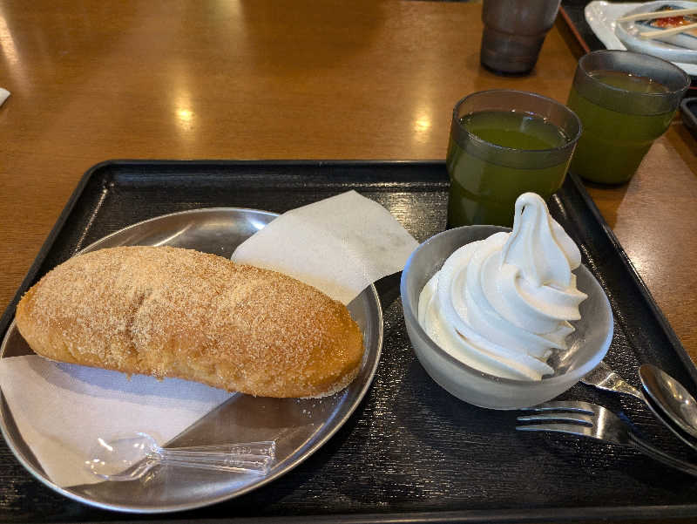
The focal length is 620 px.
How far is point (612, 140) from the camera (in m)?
0.426
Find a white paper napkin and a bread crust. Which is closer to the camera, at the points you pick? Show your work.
White paper napkin: at (333, 245), depth ≈ 37.4 cm
Bread crust: at (193, 322), depth ≈ 29.8 cm
Comparison: 29.8 < 37.4
Closer to the camera: bread crust
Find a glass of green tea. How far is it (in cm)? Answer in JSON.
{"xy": [506, 153], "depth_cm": 35.4}
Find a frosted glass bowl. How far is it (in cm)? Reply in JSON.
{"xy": [485, 383], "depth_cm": 27.7}
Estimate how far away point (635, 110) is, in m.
0.416
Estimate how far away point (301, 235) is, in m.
0.376
